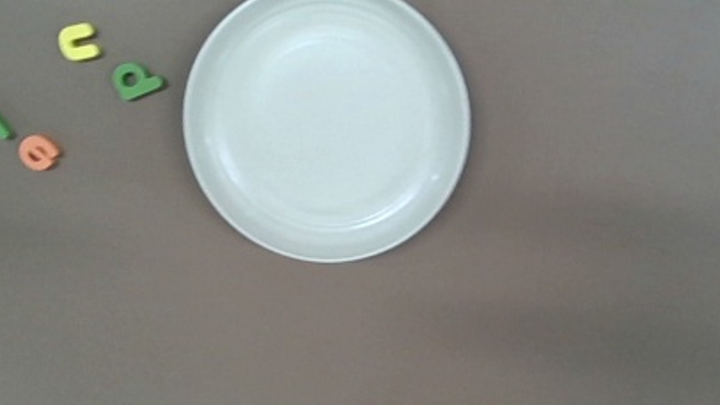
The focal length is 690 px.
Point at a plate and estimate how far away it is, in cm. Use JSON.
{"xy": [325, 112], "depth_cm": 49.5}
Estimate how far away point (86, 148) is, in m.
0.508
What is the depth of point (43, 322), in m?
0.547
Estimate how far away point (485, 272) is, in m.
0.532
